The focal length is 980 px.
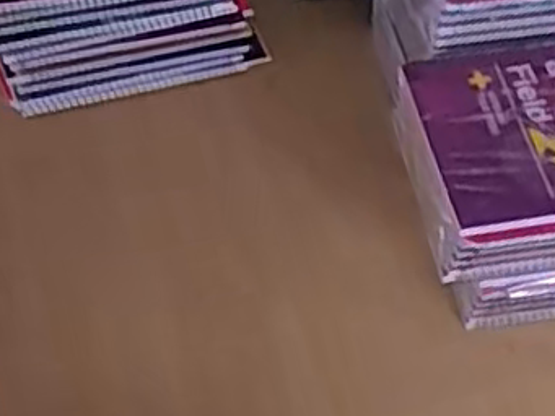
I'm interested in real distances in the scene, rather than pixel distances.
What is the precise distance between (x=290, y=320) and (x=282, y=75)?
255 mm

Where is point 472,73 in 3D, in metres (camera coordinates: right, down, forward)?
(0.141, -0.096, 0.716)

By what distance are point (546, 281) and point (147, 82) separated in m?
0.39

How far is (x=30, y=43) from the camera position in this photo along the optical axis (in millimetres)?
799

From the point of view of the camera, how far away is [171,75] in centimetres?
87.3

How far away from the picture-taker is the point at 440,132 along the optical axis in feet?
2.29

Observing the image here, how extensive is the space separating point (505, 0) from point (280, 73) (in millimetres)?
247

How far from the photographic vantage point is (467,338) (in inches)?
29.10

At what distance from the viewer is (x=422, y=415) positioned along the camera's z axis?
0.67 metres

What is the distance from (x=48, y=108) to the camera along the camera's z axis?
2.785ft

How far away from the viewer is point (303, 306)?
2.533ft

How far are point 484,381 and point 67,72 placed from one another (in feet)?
1.39

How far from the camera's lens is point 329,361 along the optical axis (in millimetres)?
733

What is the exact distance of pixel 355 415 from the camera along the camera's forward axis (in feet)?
2.21

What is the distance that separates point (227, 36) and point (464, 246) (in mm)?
326

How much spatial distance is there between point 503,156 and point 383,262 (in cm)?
16.5

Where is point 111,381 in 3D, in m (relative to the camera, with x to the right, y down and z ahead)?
(-0.120, 0.125, 0.701)

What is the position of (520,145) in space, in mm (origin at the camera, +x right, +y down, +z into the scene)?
(167, -43, 683)
